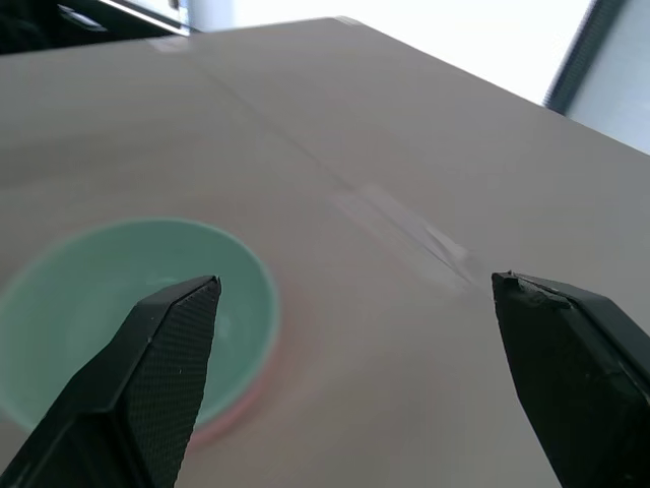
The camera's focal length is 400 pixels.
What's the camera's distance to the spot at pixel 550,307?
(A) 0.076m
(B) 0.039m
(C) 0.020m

A

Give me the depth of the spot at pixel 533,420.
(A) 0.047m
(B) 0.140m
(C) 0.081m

C

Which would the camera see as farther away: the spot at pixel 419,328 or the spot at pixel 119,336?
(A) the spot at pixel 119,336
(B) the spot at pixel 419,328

B

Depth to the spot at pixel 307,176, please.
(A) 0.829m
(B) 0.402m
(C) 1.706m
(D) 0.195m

B

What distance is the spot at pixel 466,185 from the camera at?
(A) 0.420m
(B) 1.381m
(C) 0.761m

A

